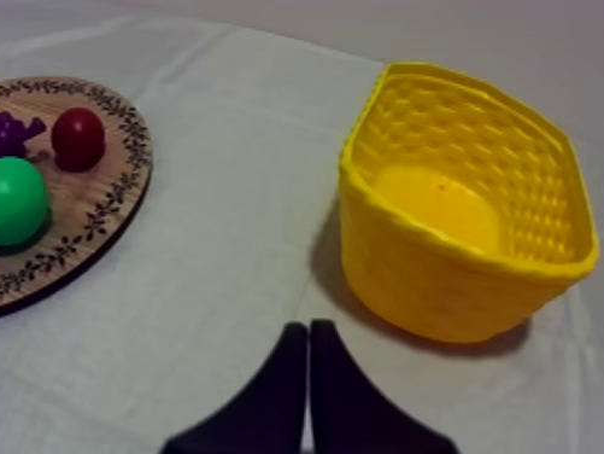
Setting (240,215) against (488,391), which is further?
(240,215)

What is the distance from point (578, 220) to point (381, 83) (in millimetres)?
172

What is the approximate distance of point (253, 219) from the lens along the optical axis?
0.362m

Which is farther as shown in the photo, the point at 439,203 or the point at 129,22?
the point at 129,22

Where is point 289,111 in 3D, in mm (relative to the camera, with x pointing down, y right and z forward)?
(-119, -13, 476)

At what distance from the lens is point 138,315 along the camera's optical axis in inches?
11.21

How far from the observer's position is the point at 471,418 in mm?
271

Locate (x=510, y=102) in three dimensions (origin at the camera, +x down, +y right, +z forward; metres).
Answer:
(-0.110, 0.182, 0.372)

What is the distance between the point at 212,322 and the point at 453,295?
0.150 meters

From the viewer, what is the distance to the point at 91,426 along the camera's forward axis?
0.746 feet

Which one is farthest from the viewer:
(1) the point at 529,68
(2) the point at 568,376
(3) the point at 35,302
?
(1) the point at 529,68

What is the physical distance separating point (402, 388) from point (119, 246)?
21.6 centimetres

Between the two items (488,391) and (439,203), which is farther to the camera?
(439,203)

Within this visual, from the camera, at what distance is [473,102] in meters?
0.385

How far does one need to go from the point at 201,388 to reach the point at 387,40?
1.619 ft

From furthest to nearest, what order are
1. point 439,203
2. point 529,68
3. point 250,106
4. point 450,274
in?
point 529,68, point 250,106, point 439,203, point 450,274

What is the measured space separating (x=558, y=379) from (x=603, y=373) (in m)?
0.052

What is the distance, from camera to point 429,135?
0.411 m

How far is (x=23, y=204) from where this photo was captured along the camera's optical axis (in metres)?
0.274

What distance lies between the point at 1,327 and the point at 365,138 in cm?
29.0

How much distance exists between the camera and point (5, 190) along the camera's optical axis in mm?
267

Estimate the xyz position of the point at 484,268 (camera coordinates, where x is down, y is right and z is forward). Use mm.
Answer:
(22, 95, 233)

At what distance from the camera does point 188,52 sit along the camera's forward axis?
20.95 inches
